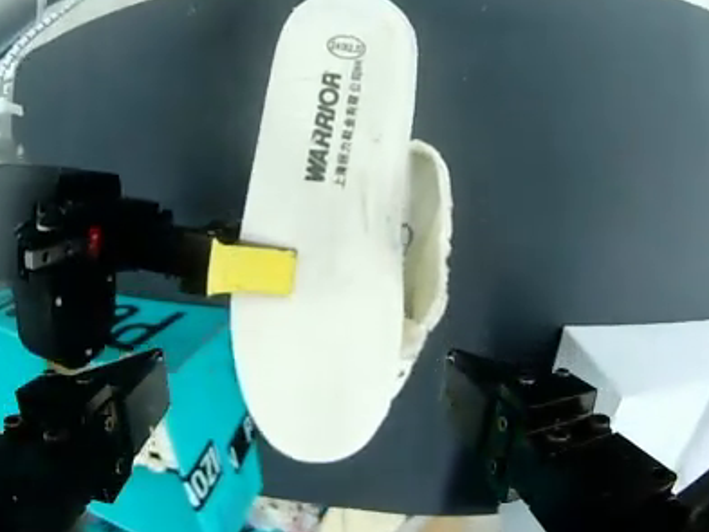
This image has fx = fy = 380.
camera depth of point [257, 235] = 16.9 centimetres.
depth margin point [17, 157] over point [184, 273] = 25.0 centimetres.
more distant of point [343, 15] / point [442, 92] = Point [442, 92].
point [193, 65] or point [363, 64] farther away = Point [193, 65].
